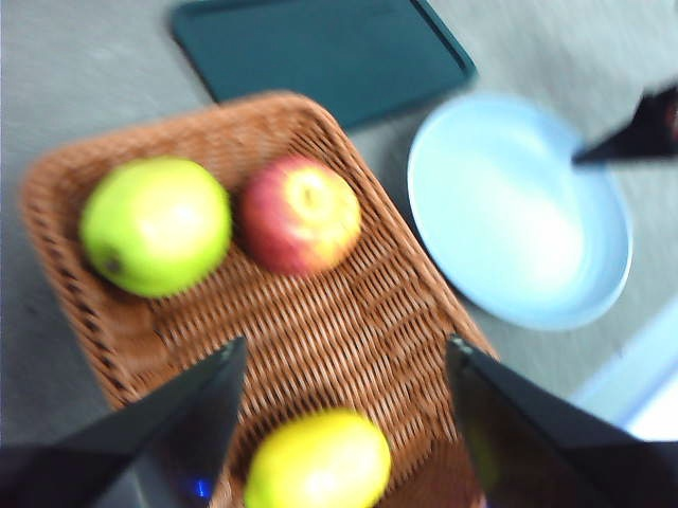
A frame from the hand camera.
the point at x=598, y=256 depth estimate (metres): 0.445
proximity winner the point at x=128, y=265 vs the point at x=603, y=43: point at x=128, y=265
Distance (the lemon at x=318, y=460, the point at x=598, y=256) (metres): 0.334
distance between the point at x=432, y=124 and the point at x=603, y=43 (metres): 0.321
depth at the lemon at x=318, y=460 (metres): 0.243
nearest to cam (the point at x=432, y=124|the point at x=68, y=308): point at x=68, y=308
